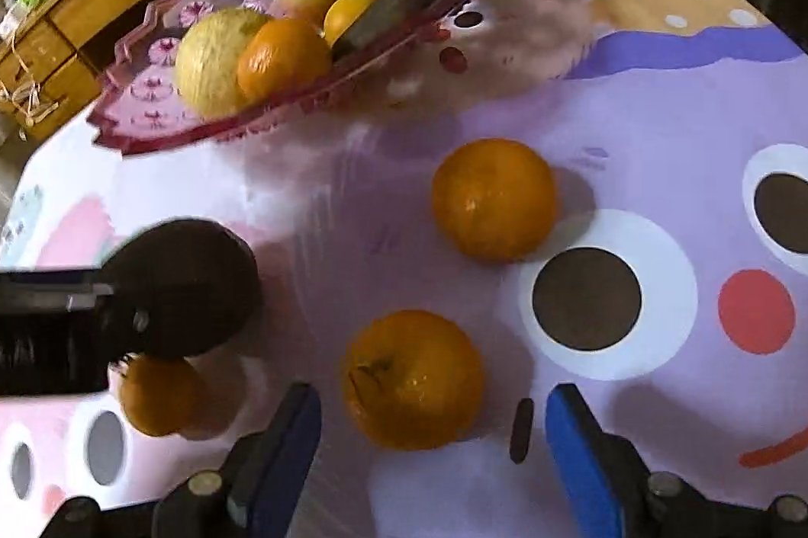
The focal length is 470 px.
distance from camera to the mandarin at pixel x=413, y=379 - 128 mm
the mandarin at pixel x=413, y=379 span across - 43 mm
